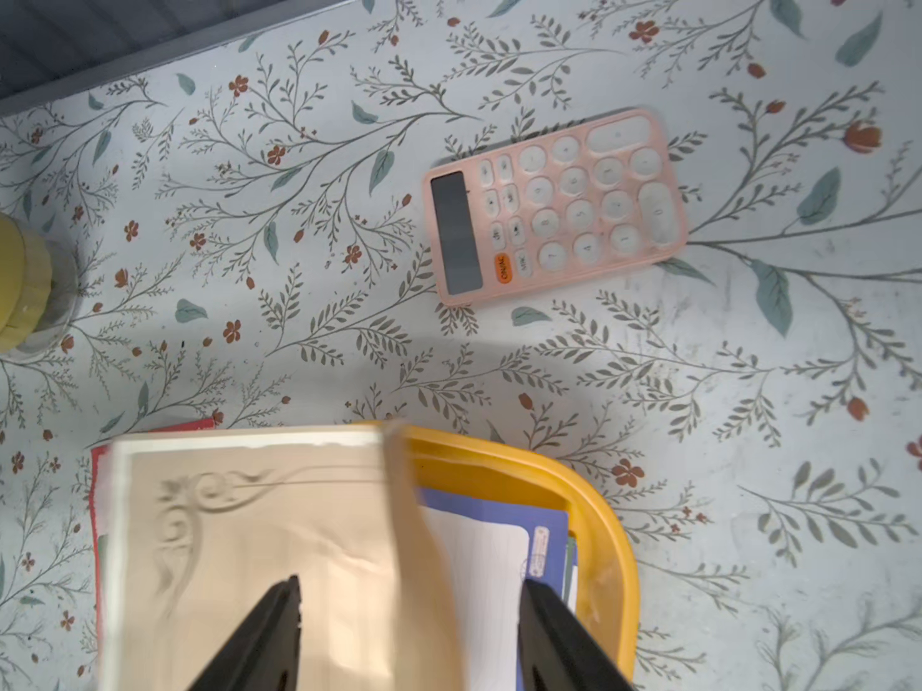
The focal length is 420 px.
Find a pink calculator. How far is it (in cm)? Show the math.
Position in the image: (553, 207)
Edges: (430, 238), (675, 177)
Span in pixels = sqrt((675 - 430)^2 + (238 - 177)^2) = 252 px
Physical span ≈ 14.3 cm
Depth = focal length * physical span / span in pixels = 420 * 14.3 / 252 = 23.8 cm
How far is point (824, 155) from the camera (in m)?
0.225
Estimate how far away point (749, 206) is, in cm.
23.2
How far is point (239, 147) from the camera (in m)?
0.341
